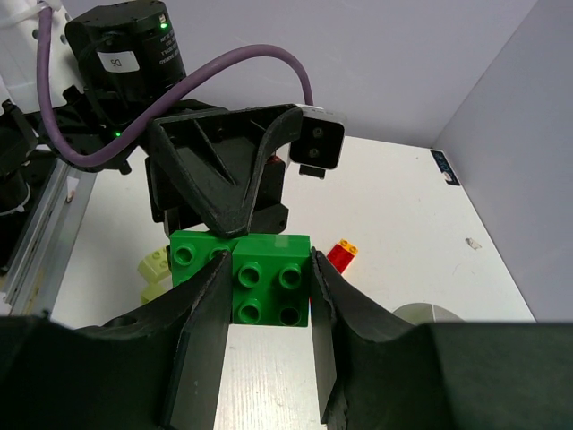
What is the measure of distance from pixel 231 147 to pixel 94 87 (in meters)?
0.137

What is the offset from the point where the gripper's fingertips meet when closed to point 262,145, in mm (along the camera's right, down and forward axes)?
(-8, -60, 54)

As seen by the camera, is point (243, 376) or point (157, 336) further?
point (243, 376)

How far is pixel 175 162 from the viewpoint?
0.176 metres

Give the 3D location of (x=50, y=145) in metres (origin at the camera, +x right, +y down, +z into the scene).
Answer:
(-0.193, -0.061, 0.283)

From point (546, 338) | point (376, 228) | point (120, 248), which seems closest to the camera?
point (546, 338)

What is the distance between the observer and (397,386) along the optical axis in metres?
0.043

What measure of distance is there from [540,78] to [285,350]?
2.059ft

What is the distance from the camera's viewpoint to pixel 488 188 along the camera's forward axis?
2.276 ft

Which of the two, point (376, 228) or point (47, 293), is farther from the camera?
point (376, 228)

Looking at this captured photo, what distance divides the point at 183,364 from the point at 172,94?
0.175m

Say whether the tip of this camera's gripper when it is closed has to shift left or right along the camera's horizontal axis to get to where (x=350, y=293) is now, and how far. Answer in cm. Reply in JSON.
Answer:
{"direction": "right", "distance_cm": 2.4}

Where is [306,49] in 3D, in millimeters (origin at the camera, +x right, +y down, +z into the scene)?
(37, -317, 648)

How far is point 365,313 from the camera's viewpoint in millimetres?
84

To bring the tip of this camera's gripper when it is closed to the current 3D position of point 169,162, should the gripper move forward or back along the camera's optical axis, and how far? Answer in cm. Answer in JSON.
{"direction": "forward", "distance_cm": 3.1}

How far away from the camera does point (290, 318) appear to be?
0.467ft

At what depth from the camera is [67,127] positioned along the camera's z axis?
278 mm

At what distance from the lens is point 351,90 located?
28.47 inches

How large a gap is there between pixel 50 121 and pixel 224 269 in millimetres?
210

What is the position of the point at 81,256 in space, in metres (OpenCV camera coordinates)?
(-0.259, 0.046, 0.440)

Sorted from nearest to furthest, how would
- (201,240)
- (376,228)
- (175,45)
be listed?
(201,240) → (175,45) → (376,228)

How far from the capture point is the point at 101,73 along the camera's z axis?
0.829ft

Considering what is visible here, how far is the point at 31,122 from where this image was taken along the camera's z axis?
0.287 metres

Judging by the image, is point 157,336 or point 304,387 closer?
point 157,336

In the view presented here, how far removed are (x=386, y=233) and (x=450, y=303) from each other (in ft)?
0.492

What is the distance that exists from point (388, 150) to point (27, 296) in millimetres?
685

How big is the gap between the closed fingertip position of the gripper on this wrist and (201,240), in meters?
0.032
